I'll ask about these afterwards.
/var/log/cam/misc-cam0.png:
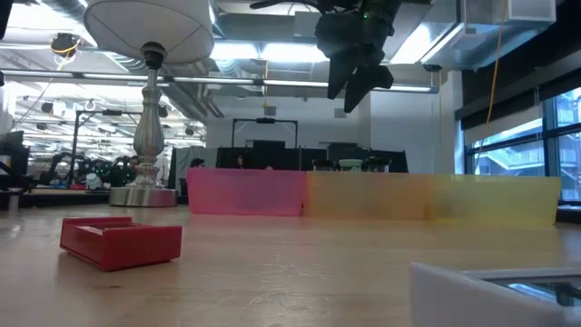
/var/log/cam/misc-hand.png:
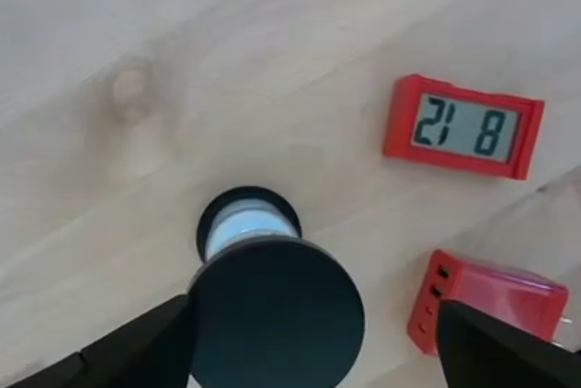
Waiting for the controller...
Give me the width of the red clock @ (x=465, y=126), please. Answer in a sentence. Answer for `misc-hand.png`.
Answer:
The physical width of the red clock @ (x=465, y=126) comes out to 1.3 inches.
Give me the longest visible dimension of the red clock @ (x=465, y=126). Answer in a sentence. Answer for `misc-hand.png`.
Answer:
The span of the red clock @ (x=465, y=126) along its longest direction is 2.5 inches.
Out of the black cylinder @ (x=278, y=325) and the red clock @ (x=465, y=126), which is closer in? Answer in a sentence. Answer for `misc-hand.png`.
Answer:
Measured from the camera, the closer of the black cylinder @ (x=278, y=325) and the red clock @ (x=465, y=126) is the black cylinder.
